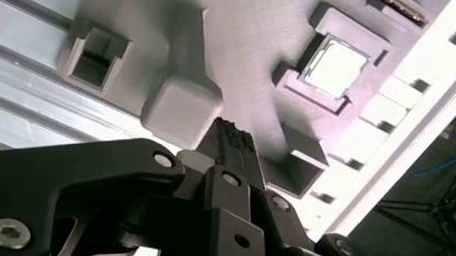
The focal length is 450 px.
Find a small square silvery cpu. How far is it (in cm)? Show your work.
Location: (335, 66)
Edge pixels: (320, 90), (349, 45)
Size in pixels = √((349 − 320)² + (90 − 45)²) = 54 px
True size ≈ 3.6 cm
Distance from the camera = focal length × true size ÷ size in pixels = 450 × 3.6 ÷ 54 = 30.0 cm
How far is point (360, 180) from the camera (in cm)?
39.1
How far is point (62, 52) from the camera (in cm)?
32.4
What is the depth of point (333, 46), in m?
0.306
